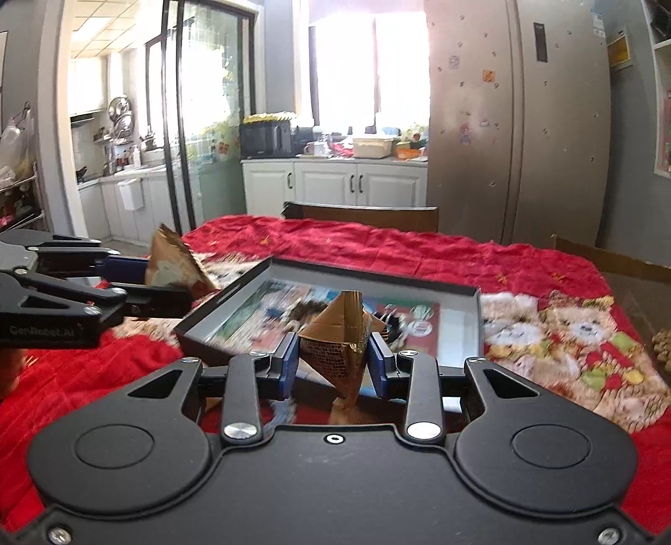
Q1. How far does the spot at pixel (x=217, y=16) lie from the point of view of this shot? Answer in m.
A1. Somewhere near 1.735 meters.

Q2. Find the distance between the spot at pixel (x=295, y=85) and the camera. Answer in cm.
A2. The depth is 217.1 centimeters.

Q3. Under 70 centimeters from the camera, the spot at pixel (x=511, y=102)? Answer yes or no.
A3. no

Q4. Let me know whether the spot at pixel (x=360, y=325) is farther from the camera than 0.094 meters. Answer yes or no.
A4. yes

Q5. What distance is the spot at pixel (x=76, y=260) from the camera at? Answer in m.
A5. Estimated at 0.157 meters.

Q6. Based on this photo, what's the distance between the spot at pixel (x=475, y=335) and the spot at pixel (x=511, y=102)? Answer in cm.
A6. Straight line: 126.0 centimeters.

